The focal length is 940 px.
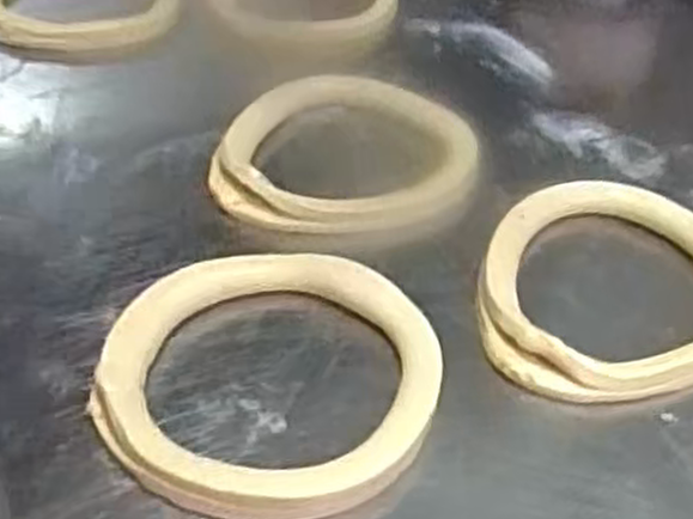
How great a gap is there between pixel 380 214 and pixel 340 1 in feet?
1.10

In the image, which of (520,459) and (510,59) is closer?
(520,459)

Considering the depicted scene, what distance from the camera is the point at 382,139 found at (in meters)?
0.66

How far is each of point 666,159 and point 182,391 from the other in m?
0.36

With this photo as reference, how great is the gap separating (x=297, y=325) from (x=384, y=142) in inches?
7.63

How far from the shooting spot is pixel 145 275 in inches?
20.99

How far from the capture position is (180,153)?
0.64 meters

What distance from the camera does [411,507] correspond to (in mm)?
420

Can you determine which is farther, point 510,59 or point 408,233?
point 510,59

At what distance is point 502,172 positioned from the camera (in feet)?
2.06

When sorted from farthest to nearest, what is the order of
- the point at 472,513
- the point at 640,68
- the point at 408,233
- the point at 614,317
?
1. the point at 640,68
2. the point at 408,233
3. the point at 614,317
4. the point at 472,513

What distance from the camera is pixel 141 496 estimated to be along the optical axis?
1.393ft

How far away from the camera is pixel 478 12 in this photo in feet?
2.77

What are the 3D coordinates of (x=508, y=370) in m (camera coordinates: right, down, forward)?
(0.084, 0.057, 0.474)

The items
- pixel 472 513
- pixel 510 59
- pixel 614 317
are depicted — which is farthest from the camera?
pixel 510 59

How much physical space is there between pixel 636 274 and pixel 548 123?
171 millimetres

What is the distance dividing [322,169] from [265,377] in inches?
8.89

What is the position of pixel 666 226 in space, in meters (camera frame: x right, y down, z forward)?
(0.193, -0.020, 0.546)

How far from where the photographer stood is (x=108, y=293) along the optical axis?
0.53 meters

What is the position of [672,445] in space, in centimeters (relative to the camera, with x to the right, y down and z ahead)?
(15.9, 9.1, 44.0)

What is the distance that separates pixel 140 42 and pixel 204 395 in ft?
1.24

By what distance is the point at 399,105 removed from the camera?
65.3 cm

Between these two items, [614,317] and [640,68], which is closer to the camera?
[614,317]
